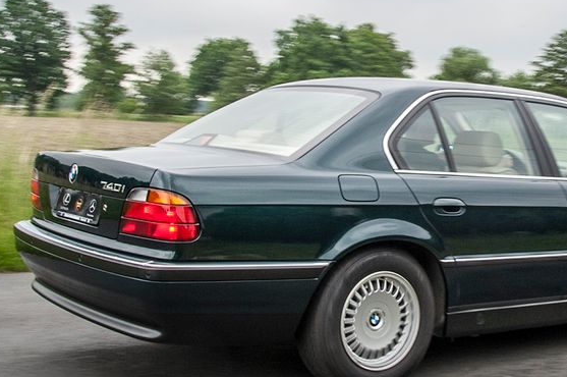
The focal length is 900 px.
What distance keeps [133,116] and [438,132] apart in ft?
38.6

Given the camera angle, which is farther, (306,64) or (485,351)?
(306,64)

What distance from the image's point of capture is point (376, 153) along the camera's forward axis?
179 inches

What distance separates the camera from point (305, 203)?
418 cm

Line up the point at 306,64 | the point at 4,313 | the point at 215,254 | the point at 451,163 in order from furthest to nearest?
the point at 306,64
the point at 4,313
the point at 451,163
the point at 215,254

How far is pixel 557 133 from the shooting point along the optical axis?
5.39 m

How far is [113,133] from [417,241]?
28.9ft

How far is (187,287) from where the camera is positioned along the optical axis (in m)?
4.01

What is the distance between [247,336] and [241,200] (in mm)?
630

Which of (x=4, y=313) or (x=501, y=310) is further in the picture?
(x=4, y=313)

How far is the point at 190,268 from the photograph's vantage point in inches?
158

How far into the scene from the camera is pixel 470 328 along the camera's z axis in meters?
4.73

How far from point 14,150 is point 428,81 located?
758cm

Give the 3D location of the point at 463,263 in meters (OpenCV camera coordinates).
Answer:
(0.94, 0.39, 4.62)

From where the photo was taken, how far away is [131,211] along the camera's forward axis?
165 inches

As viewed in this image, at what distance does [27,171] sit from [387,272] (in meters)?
7.48

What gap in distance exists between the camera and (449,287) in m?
4.59

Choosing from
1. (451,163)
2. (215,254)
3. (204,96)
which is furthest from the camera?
(204,96)

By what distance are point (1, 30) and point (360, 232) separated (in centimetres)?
5058

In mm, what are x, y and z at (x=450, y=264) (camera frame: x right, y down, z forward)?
(861, 394, 4572)

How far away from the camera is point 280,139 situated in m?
4.68

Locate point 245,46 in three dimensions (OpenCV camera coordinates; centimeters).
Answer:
(-197, -770, 4934)
